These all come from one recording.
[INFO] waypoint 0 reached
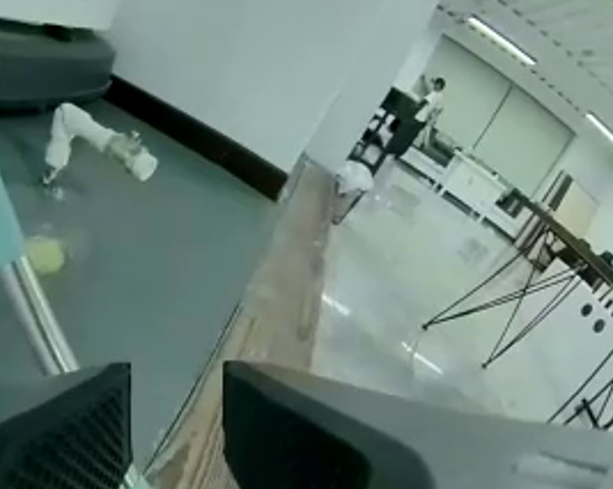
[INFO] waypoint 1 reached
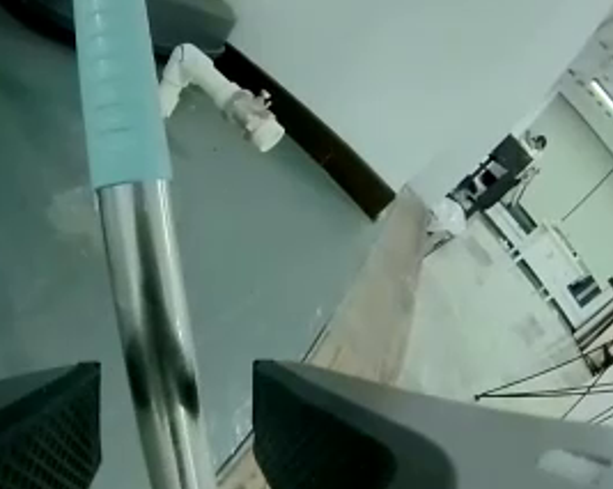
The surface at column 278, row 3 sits 34.7 inches from the camera.
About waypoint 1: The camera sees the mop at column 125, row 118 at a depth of 3.1 inches.
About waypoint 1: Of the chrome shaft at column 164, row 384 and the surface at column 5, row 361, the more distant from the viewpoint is the surface at column 5, row 361.
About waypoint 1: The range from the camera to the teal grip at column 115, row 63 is 3.0 inches.
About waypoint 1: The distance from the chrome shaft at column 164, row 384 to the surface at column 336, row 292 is 22.4 inches.
